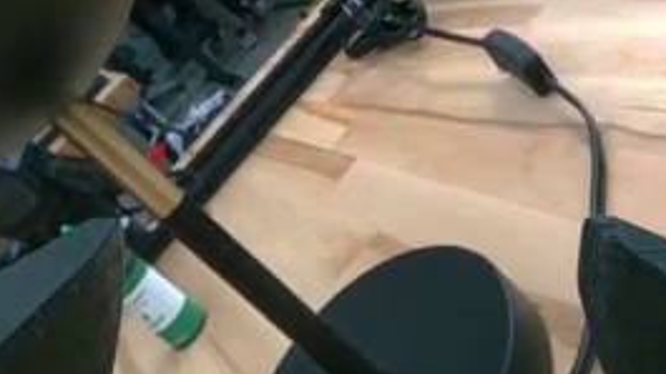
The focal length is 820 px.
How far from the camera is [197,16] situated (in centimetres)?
415.5

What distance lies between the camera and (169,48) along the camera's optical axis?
4.12 m

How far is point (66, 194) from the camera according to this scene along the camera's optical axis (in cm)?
72.0

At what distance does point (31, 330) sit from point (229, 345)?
48.7 centimetres

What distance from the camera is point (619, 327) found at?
9.8 cm

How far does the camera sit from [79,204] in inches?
28.36

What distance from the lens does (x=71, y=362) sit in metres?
0.08

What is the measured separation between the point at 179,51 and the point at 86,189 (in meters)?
3.54

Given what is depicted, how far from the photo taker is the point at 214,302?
24.19 inches

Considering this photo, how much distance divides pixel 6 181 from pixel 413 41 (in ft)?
1.19

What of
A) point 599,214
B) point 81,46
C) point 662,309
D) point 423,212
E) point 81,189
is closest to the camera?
point 662,309

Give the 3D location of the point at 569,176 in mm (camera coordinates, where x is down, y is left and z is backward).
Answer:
(-6, -116, -409)

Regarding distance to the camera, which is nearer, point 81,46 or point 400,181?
point 81,46

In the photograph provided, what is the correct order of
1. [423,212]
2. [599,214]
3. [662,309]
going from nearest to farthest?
1. [662,309]
2. [599,214]
3. [423,212]

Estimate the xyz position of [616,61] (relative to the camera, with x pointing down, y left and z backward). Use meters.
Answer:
(-0.068, -0.152, -0.443)

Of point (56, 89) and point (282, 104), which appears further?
point (282, 104)

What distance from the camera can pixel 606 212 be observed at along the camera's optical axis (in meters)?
0.37

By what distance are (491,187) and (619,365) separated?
0.36 m

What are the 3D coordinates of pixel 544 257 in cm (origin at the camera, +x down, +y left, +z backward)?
(3.1, -9.6, -38.2)

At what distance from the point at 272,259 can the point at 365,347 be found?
0.21 meters

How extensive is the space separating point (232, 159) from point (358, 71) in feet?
0.51

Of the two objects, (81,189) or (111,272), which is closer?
(111,272)

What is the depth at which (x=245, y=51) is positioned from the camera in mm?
4311
